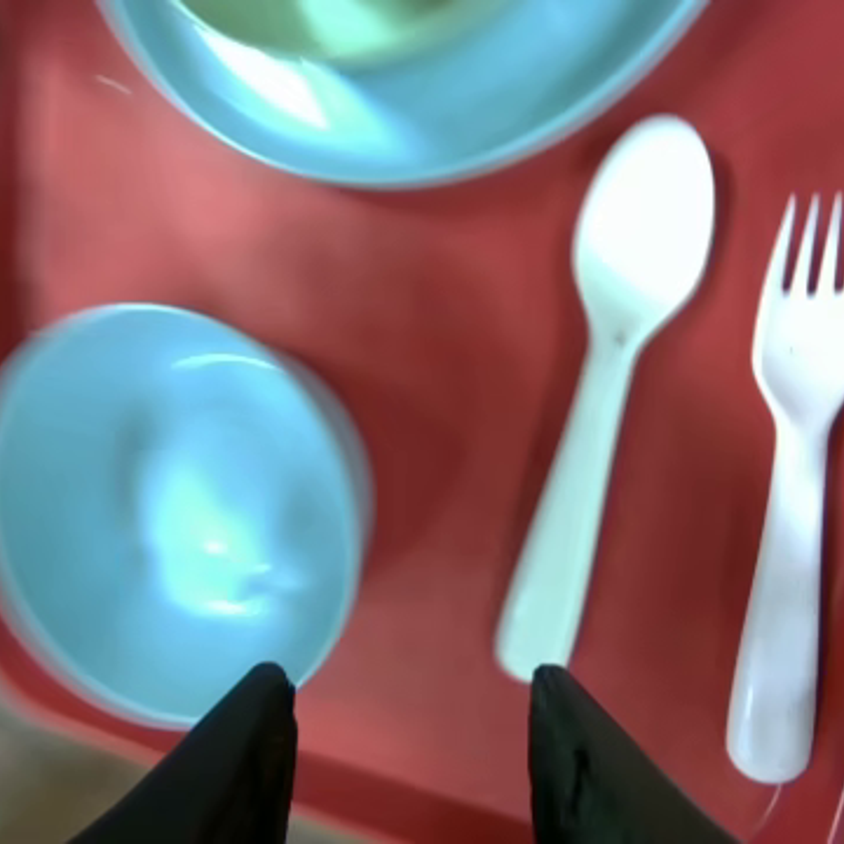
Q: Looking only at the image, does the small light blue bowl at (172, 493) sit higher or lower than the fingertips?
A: The small light blue bowl at (172, 493) is higher in the image.
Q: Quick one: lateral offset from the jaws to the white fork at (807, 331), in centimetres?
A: From here, 10.1 centimetres to the right.
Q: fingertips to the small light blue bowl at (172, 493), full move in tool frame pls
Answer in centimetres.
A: Move the gripper 8.0 centimetres to the left, 5.8 centimetres down and 15.0 centimetres forward.
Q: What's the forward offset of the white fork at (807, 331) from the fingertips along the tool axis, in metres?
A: It's 0.113 metres.
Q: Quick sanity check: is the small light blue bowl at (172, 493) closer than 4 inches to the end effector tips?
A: No
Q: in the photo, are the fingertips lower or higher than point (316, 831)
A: The fingertips are higher in the photo.
